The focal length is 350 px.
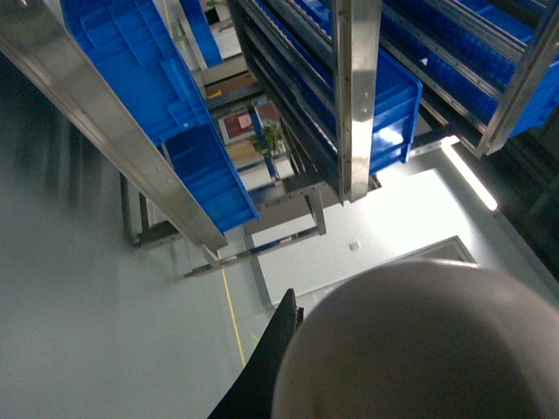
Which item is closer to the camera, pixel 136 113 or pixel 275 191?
pixel 136 113

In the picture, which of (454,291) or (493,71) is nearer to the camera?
(454,291)

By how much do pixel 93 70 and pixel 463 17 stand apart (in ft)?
3.85

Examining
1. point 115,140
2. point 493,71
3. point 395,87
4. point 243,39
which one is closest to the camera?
point 115,140

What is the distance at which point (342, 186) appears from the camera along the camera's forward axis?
125.5cm

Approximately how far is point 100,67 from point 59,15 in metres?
0.10

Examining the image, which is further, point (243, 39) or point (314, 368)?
point (243, 39)

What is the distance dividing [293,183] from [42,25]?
99.8cm

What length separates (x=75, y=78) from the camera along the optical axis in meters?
0.61

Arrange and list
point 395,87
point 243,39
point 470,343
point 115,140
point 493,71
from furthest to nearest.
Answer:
point 243,39 > point 493,71 > point 395,87 > point 115,140 > point 470,343

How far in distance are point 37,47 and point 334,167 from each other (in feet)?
3.08

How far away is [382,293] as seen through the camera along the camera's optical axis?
7.8cm

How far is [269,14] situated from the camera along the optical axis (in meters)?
1.34

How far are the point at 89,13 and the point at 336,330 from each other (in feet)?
2.49

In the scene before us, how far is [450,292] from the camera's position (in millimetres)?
74

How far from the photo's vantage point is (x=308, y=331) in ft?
0.26

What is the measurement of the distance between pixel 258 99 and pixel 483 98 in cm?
96.0

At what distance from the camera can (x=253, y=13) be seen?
1.37 meters

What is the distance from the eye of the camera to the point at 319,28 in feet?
3.41

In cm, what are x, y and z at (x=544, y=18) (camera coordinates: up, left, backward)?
(51.2, -64.8, -87.9)

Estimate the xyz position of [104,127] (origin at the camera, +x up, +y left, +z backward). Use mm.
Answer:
(188, 375, -706)

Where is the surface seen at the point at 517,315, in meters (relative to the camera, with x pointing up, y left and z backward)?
(-0.019, -0.046, -0.070)

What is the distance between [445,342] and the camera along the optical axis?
6.9 centimetres
